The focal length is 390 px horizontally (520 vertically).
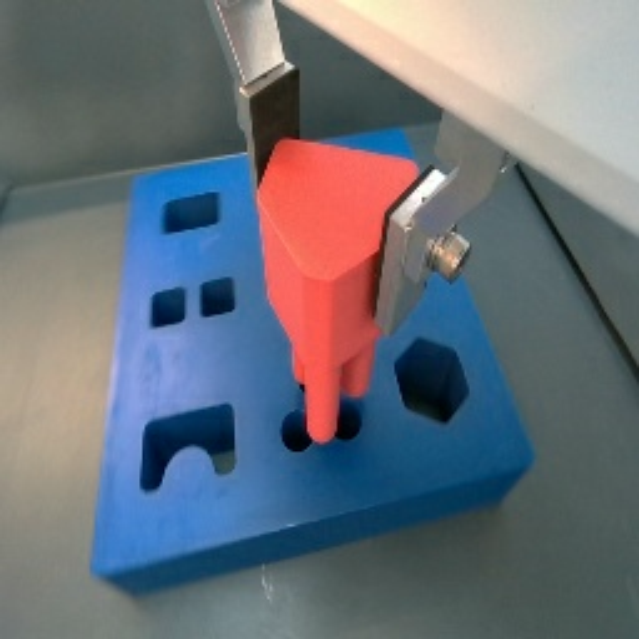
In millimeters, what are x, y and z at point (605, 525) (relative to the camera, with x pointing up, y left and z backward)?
(-93, -177, -233)

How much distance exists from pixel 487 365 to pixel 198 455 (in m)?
0.169

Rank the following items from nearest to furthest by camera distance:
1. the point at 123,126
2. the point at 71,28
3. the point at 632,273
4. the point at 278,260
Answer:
1. the point at 278,260
2. the point at 632,273
3. the point at 71,28
4. the point at 123,126

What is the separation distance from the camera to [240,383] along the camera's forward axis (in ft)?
0.745

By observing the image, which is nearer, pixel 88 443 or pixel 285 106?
pixel 285 106

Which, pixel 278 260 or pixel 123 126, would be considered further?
pixel 123 126

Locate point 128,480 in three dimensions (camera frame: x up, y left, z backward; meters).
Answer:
(-0.063, 0.096, -0.203)

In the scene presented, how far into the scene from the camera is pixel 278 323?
245mm

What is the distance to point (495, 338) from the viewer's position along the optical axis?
294 mm

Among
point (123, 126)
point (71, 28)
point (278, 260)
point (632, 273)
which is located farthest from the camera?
point (123, 126)

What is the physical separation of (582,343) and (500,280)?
0.068m

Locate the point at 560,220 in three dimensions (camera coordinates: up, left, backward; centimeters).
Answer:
(6.4, -21.5, -33.4)

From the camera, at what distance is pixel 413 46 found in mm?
75

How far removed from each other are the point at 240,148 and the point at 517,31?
1.239ft

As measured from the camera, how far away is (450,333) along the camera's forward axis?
0.784 feet

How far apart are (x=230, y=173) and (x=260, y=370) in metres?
0.142

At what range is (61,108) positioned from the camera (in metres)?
0.360

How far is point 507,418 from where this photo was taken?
0.698 ft

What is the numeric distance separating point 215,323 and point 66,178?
26.5cm

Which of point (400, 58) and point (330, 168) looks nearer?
point (400, 58)

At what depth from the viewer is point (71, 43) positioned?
13.08 inches

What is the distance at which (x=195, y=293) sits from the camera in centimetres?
25.7

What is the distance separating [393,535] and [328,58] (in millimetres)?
319
